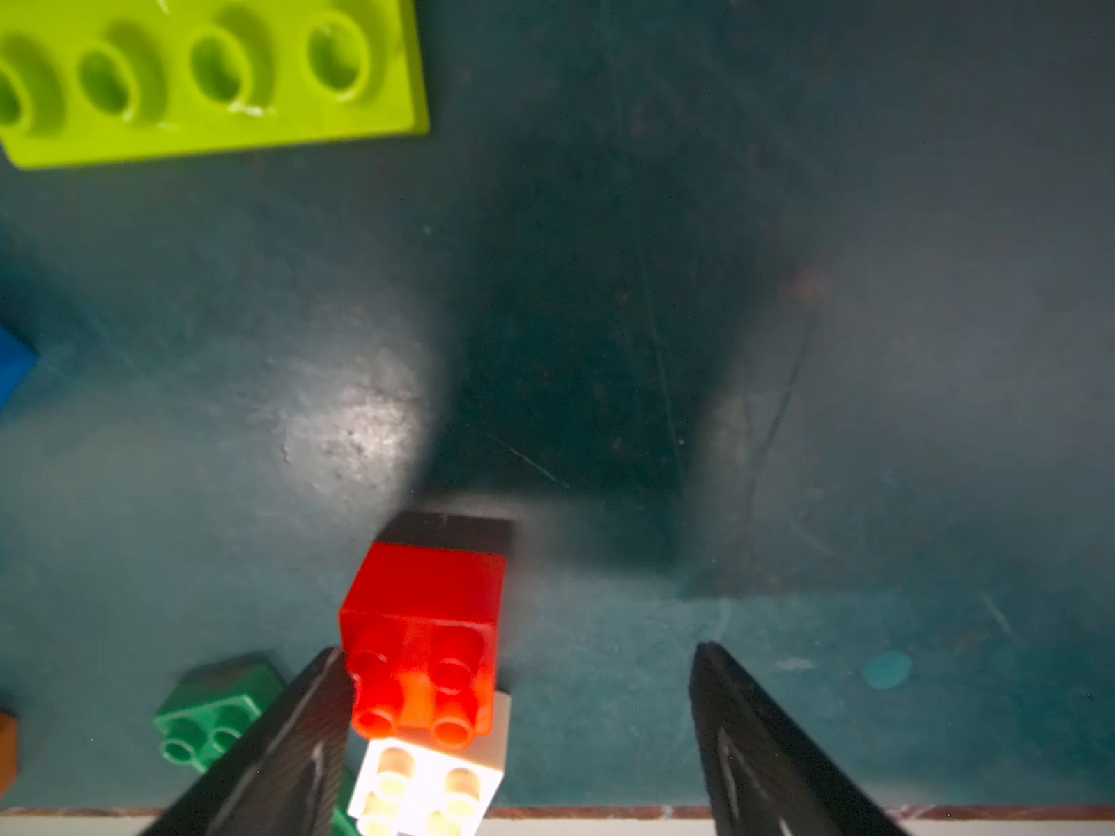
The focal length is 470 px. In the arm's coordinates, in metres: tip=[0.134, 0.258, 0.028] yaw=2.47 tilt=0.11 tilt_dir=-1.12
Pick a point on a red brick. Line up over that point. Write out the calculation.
Red brick: pixel (420, 636)
Where the gripper would land: (515, 604)
Error right in the image ~ -0.017 m
Error up in the image ~ 0.010 m (measured parallel to the ground, though from here the point appears below the landing spot)
Image right, in the arm's axes = (cos(yaw), sin(yaw)) = (cos(2.47), sin(2.47)) = (-0.783, 0.622)
Image up, in the arm's axes = (-sin(yaw), cos(yaw)) = (-0.622, -0.783)
Move = error right * image right + error up * image up = -0.017 * (-0.783, 0.622) + 0.010 * (-0.622, -0.783) = (0.007, -0.018) m
Target = tip + move = (0.134, 0.258) + (0.007, -0.018) = (0.141, 0.240) m
Distance to move = sqrt(0.007**2 + (-0.018)**2) = 0.019 m
Lined up before the move (within 0.02 m)? 0.019 < 0.02, so yes
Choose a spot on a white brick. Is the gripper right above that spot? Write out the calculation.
White brick: pixel (424, 790)
Where the gripper would land: (515, 604)
Error right in the image ~ -0.019 m
Error up in the image ~ -0.036 m
Image right, in the arm's axes = (cos(yaw), sin(yaw)) = (cos(2.47), sin(2.47)) = (-0.783, 0.622)
Image up, in the arm's axes = (-sin(yaw), cos(yaw)) = (-0.622, -0.783)
Move = error right * image right + error up * image up = -0.019 * (-0.783, 0.622) + (-0.036) * (-0.622, -0.783) = (0.037, 0.016) m
Target = tip + move = (0.134, 0.258) + (0.037, 0.016) = (0.171, 0.274) m
Distance to move = sqrt(0.037**2 + 0.016**2) = 0.040 m
Lined up (within 0.02 m)? 0.040 >= 0.02, so no
